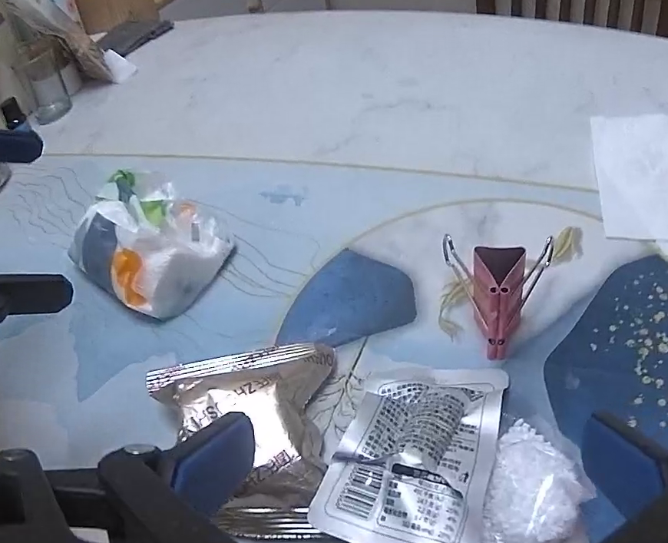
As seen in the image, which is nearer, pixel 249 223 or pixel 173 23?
pixel 249 223

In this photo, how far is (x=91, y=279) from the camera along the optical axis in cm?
36.4

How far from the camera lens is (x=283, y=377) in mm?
260

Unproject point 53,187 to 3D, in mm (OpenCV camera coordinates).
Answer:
(-263, -77, 484)

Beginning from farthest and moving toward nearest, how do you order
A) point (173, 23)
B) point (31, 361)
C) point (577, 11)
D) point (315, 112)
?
point (577, 11) → point (173, 23) → point (315, 112) → point (31, 361)

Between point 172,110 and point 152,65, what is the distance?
14.7 cm

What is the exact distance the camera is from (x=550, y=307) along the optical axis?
0.29 meters

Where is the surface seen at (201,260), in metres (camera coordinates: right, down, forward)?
(-0.081, -0.007, 0.342)

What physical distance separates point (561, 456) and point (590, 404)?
1.77 inches

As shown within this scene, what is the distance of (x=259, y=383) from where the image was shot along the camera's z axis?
0.821ft

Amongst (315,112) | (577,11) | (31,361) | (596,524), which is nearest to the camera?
(596,524)

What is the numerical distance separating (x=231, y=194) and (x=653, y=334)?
0.30 metres

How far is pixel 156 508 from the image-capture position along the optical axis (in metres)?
0.07

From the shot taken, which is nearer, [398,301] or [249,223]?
[398,301]

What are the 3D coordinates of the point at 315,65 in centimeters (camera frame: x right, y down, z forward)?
(-2.2, -20.6, 55.0)

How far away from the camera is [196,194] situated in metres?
0.43

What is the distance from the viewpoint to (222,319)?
0.33 m

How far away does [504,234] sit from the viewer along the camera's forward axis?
1.117 feet

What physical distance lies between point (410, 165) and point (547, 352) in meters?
0.18

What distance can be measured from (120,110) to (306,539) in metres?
0.49

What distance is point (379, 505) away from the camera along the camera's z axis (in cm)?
20.9

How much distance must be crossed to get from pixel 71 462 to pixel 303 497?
143 mm

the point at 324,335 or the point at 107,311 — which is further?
the point at 107,311
